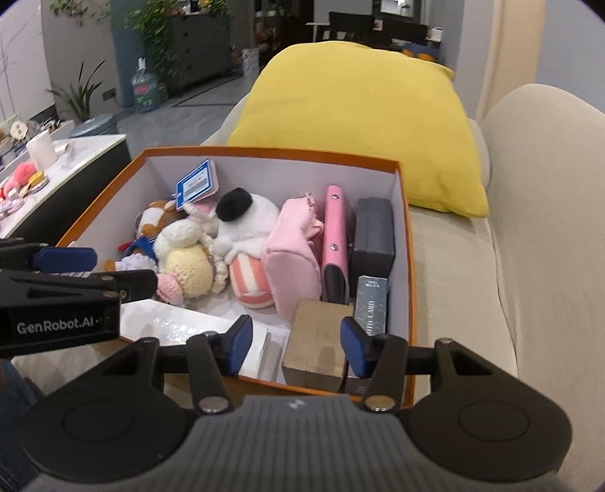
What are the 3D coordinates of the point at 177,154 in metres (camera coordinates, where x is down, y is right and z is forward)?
(-0.126, -0.155, 0.311)

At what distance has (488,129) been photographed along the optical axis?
1.529 feet

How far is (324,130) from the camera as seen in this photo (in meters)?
0.42

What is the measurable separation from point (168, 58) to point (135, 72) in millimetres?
395

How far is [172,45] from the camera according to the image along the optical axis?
217.1cm

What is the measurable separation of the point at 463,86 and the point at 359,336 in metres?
2.18

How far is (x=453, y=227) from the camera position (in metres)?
0.36

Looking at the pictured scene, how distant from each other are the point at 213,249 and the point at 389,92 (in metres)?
0.38

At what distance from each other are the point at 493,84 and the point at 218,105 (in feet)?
7.54

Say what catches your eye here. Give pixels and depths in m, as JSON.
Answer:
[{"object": "dark box", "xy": [373, 230], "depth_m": 0.249}, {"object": "pink case", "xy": [335, 226], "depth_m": 0.252}, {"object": "tan block", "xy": [318, 340], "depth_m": 0.189}]

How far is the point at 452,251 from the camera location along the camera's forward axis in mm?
330

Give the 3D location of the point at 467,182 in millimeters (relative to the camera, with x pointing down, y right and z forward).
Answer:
(-112, 256, 372)

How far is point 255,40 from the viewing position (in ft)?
12.23

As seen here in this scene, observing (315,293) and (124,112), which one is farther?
(124,112)

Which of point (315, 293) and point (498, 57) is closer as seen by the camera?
point (315, 293)

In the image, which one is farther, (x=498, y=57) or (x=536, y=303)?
(x=498, y=57)

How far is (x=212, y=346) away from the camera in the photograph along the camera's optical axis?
0.09 metres

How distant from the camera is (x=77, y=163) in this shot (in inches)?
23.89
